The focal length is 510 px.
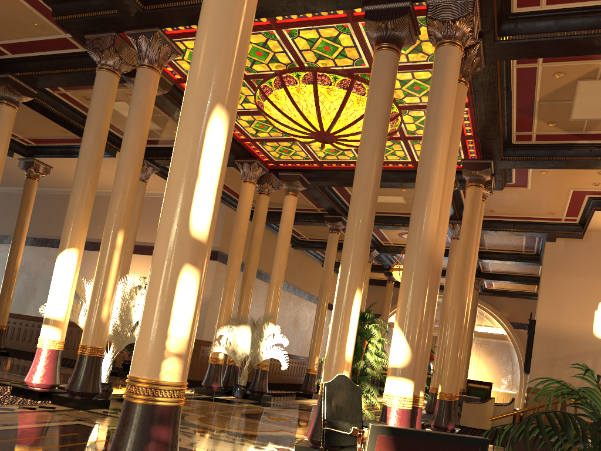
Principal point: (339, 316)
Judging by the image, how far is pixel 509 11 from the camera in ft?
22.5

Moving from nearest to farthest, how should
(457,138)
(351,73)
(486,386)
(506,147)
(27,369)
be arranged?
1. (457,138)
2. (351,73)
3. (506,147)
4. (27,369)
5. (486,386)

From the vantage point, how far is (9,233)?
20.3 meters

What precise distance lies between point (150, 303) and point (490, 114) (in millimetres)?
7779

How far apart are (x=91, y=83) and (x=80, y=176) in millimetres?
3079

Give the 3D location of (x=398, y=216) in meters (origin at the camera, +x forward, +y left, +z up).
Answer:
(16.54, -1.82, 3.22)

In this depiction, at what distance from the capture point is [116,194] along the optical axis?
782 centimetres

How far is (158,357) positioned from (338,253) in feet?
68.0

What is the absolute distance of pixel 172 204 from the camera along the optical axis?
3183mm

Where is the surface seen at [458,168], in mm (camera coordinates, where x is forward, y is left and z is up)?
(12123, -2740, 3506)

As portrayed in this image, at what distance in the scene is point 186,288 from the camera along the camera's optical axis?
10.4 feet

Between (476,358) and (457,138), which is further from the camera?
(476,358)

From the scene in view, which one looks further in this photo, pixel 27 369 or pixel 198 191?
pixel 27 369

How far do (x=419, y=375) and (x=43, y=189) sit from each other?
19.3m

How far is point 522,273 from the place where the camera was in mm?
21949

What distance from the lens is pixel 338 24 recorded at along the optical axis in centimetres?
765

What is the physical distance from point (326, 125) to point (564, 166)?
503 cm

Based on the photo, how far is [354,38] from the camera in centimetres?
791

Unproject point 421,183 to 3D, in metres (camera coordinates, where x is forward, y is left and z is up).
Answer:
(6.30, -0.97, 1.64)

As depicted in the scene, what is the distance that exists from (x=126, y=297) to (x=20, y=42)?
5.56m

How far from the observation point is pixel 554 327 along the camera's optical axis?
613 inches

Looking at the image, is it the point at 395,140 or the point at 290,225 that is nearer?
the point at 395,140

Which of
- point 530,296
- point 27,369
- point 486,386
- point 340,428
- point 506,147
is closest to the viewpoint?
point 340,428
